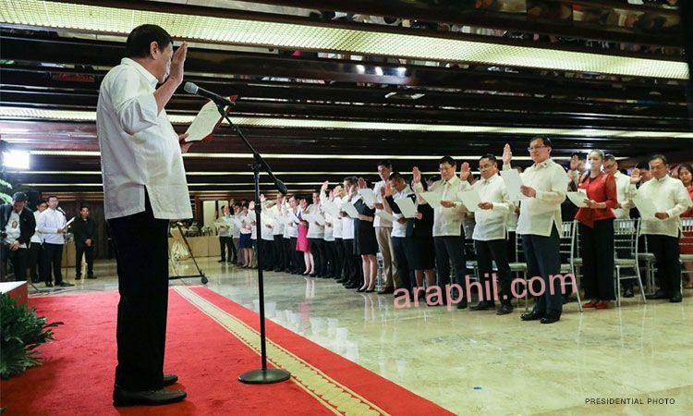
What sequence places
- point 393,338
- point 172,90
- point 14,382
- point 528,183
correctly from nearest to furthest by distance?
point 172,90 < point 14,382 < point 393,338 < point 528,183

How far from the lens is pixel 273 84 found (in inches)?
242

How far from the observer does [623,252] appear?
5566 mm

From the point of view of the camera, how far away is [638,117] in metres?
8.40

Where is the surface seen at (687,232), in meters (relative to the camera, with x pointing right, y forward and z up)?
(3.94, 6.23, -0.28)

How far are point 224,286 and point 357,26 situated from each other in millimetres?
5380

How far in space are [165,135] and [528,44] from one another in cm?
365

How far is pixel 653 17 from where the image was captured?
4.73 metres

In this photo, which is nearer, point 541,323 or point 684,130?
point 541,323

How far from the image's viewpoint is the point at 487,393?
2.51 metres

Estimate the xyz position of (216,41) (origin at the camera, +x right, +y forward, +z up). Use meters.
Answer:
(-1.06, 4.42, 1.37)

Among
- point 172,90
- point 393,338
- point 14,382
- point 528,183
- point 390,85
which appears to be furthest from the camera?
point 390,85

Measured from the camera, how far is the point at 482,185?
17.4ft

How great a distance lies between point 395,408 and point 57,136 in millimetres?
7628

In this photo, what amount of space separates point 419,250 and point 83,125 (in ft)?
16.1

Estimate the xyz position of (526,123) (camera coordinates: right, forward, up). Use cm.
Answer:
(283, 848, 133)

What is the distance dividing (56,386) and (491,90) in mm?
5243

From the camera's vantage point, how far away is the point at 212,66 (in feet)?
16.9

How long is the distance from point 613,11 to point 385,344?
3.44m

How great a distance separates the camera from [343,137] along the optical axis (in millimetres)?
8945

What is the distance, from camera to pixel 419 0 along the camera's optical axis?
163 inches

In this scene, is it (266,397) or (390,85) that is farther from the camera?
(390,85)

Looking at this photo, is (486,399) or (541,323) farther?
(541,323)
